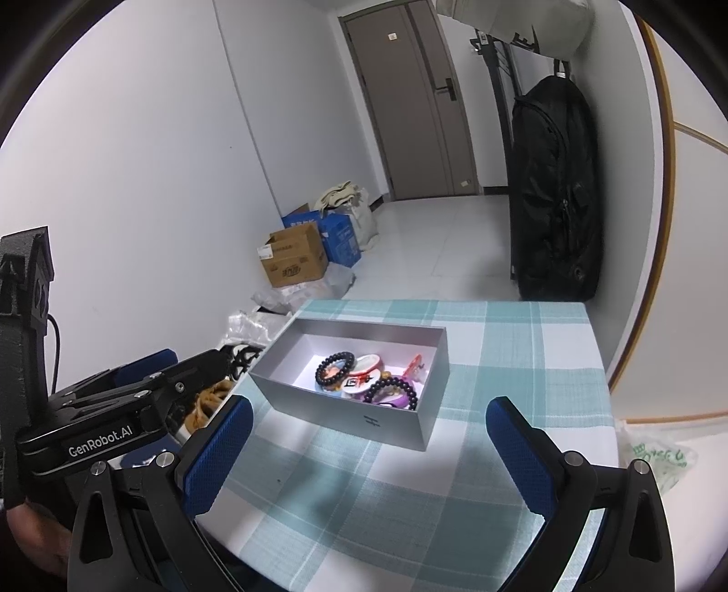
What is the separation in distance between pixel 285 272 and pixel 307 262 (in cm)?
11.7

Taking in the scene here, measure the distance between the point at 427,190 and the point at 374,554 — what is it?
2670 mm

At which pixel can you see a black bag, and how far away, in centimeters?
[553, 191], 33.9 centimeters

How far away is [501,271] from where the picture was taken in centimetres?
118.3

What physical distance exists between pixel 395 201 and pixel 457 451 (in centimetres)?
263.7

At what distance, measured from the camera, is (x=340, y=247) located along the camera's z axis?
4.740ft

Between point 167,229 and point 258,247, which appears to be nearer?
point 167,229

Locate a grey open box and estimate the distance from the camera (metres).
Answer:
(337, 410), 0.231 metres

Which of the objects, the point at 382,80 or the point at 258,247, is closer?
the point at 258,247

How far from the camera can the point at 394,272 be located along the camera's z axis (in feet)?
4.61

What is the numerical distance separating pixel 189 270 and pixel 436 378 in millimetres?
1085

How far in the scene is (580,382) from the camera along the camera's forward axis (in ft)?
0.72

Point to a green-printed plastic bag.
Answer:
(655, 456)

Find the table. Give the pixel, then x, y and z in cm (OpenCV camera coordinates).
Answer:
(523, 364), at (16.3, 5.2, 26.4)

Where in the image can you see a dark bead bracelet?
(336, 368)

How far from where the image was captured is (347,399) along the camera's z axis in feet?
0.70

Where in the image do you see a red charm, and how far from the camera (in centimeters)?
(414, 364), 28.0 centimeters

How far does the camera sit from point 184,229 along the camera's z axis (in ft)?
2.96

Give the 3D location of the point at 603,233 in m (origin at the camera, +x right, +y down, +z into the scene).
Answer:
(0.412, -0.146, 0.354)

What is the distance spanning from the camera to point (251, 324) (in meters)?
1.11

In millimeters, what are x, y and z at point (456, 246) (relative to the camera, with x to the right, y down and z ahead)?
(483, -391, 1492)

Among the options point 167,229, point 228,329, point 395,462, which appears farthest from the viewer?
point 228,329

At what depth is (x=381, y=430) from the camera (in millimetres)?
222
